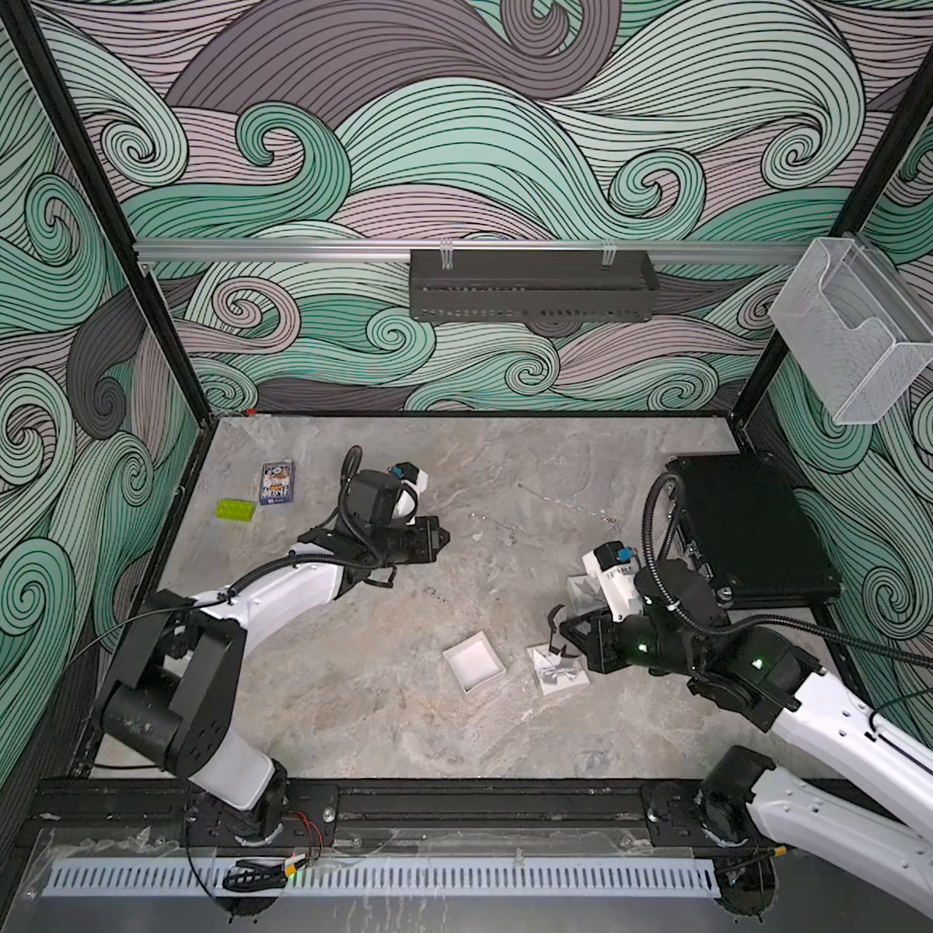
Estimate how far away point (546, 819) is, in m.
0.755
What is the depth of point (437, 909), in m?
0.688
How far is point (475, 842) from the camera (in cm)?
73.5
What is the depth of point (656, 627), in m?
0.593
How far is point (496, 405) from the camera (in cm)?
127.3
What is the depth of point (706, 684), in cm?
55.3
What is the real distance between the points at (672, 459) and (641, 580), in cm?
55.4
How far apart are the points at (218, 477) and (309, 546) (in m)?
0.573
